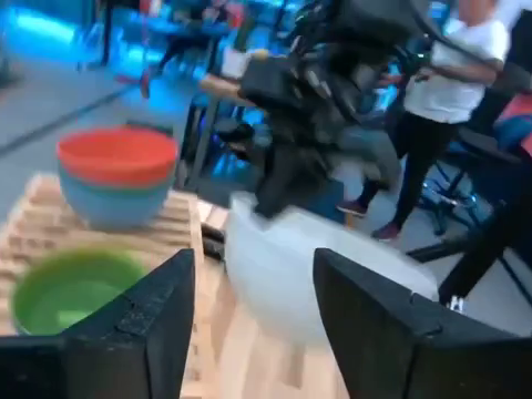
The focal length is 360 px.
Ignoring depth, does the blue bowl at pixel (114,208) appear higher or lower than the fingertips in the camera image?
higher
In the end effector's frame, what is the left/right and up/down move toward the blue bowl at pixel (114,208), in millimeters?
140 millimeters to the left, then 97 millimeters down
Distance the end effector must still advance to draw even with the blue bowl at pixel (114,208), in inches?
11.9 inches
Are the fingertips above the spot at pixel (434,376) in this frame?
yes
